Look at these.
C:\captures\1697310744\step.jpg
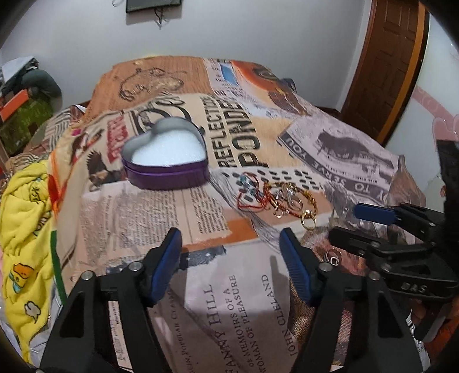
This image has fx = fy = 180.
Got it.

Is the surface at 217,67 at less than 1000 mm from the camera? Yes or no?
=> yes
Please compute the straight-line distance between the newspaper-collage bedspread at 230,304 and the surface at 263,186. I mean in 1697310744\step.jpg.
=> approx. 139 mm
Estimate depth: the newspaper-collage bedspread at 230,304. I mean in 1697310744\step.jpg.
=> approx. 117 mm
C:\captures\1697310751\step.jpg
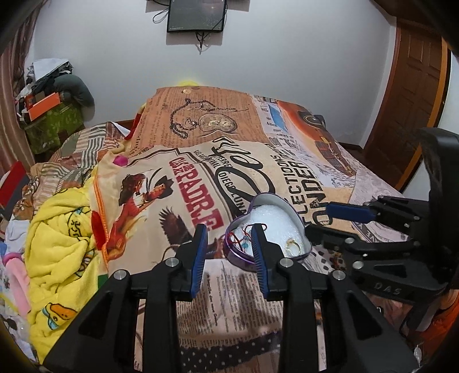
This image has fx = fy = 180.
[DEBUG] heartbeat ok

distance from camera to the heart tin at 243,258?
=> approx. 172 mm
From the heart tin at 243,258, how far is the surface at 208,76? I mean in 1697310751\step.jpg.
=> approx. 1367 mm
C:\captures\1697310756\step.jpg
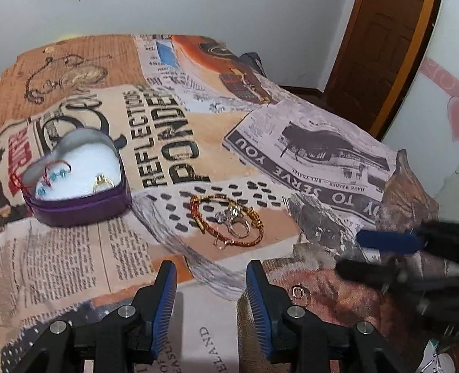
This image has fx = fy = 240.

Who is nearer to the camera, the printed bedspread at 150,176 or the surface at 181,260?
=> the surface at 181,260
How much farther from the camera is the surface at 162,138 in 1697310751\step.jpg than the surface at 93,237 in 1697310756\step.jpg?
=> 283 mm
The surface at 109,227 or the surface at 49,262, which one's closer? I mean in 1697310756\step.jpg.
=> the surface at 49,262
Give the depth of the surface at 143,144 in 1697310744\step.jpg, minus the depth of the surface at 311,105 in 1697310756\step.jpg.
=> -302 mm
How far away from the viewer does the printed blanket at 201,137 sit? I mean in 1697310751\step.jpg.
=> approx. 488 mm
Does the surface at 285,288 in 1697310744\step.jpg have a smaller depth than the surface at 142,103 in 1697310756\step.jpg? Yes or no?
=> yes
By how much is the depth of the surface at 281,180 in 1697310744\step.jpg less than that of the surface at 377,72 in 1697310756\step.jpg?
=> 1218 mm
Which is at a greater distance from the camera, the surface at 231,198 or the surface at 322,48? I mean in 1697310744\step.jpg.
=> the surface at 322,48
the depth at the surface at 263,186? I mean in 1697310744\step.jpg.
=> approx. 215 mm
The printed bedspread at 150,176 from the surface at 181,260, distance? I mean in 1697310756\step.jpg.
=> approx. 97 mm
